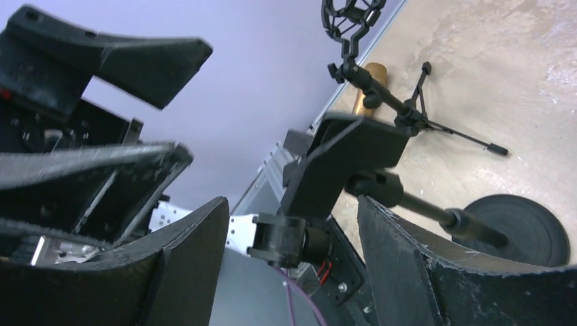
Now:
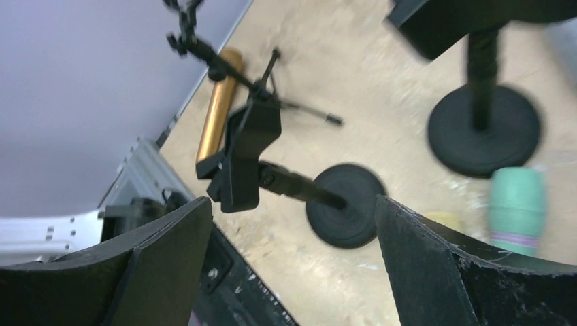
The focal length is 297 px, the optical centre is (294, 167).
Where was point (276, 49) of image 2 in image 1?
[427, 63]
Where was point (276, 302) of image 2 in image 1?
out of view
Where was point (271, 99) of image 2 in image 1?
[422, 120]
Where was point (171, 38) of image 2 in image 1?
[332, 67]
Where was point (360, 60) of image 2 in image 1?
[541, 79]
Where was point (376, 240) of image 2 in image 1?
hidden
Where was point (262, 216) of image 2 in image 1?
hidden
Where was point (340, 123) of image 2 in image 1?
[506, 154]
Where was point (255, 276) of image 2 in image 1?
hidden
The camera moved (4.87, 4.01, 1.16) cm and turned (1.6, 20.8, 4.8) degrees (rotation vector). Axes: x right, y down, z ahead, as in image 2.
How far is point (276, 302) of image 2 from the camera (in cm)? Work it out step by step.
In image 1: out of view, so can't triangulate
Depth by eye ≈ 39.9 cm
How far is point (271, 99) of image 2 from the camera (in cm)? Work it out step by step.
In image 1: (422, 120)
Lens distortion: small
With the camera's turn undone = (422, 120) rotated by (-1.6, -20.8, -4.8) degrees = (303, 127)
Disparity in x = 303 − 271 = 32 px
Pixels from centre = 303 − 294 = 9 px
Depth = (focal length × move right − pixels from centre × move ahead) ÷ disparity = (297 × 4.87 − 9 × 1.16) ÷ 32 = (1446.39 − 10.44) ÷ 32 = 1435.95 ÷ 32 = 44.9 cm
